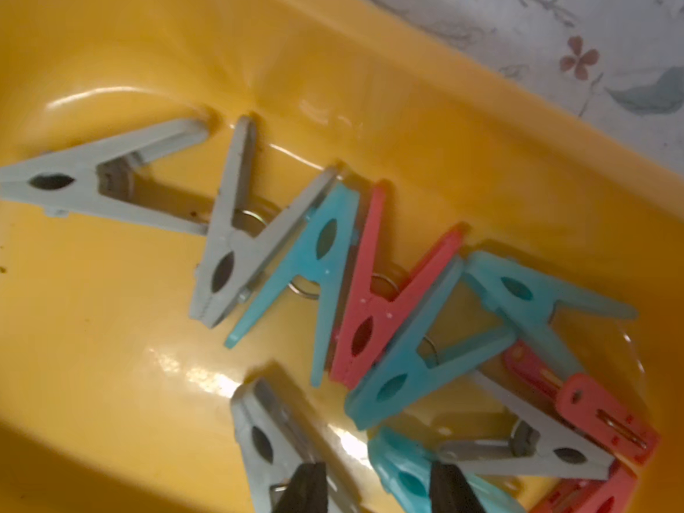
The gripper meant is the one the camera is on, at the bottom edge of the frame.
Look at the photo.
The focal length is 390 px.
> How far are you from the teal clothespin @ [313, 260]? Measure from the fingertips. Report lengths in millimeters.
It's 59 mm.
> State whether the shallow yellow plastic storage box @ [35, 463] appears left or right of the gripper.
That's left.
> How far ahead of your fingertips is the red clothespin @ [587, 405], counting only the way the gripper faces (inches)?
Approx. 0.8 in.
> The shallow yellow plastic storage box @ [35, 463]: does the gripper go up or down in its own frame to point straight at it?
Shift down.
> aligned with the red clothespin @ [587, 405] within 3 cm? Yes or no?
No
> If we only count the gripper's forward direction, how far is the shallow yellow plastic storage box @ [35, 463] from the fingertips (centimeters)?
2.1 cm ahead.
